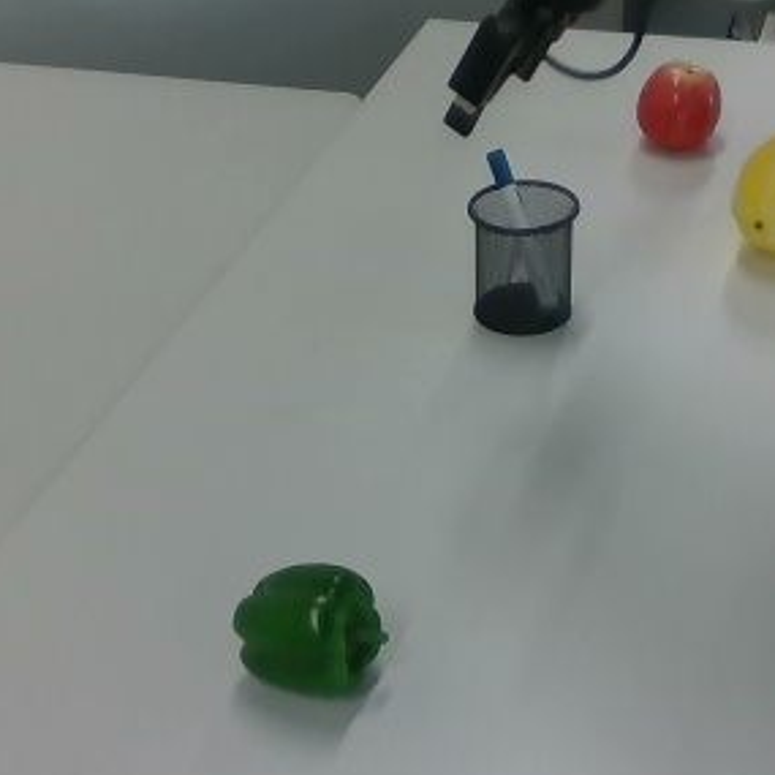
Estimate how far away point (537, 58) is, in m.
1.205
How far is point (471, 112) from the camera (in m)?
1.142
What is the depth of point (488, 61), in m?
1.089
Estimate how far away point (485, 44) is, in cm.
108.5
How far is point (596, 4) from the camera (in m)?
1.089
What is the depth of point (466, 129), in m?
1.159
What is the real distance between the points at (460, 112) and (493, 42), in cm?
7.3
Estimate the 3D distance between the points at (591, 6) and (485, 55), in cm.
7.6
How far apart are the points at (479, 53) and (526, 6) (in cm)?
4.3
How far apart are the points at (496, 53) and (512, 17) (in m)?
0.028
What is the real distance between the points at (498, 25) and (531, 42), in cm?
4.6
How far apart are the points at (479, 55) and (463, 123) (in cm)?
6.7
